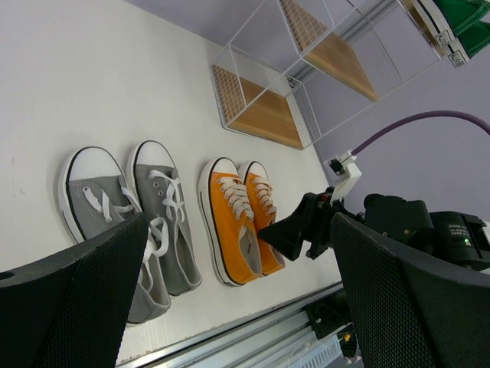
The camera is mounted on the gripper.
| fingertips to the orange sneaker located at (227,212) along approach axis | 9 inches. |
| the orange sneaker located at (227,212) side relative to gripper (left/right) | Left. |
